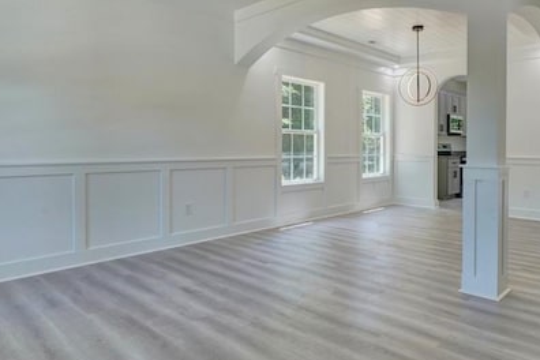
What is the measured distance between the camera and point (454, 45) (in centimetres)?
575

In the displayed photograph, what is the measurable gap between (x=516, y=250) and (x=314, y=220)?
286cm

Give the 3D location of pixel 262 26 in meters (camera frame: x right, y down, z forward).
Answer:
(-0.07, -1.80, 4.42)

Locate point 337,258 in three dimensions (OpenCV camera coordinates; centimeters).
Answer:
(70, 78, 387)

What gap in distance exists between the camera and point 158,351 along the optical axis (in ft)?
7.63

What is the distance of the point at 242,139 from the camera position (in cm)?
516

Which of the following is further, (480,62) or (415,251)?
(415,251)

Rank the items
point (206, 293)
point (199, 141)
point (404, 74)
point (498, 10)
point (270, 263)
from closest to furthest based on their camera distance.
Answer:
point (498, 10) → point (206, 293) → point (270, 263) → point (199, 141) → point (404, 74)

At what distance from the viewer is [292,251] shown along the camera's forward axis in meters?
4.21

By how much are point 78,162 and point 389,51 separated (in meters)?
5.05

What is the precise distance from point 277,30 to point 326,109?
2.10 meters

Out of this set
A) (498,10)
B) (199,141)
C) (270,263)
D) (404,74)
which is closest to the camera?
(498,10)

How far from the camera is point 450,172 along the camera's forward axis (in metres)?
8.31

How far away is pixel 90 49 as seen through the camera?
3906 mm

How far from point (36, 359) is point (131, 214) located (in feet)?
6.87

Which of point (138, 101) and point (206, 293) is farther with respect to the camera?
point (138, 101)

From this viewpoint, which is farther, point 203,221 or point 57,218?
point 203,221

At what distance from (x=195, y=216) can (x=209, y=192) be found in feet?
1.04

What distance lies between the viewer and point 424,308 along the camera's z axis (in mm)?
2594

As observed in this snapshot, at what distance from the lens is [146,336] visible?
99.2 inches

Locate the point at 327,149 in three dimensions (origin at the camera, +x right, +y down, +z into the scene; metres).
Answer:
(0.98, -0.51, 6.19)

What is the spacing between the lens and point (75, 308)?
3.00m

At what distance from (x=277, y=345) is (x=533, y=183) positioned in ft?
17.1
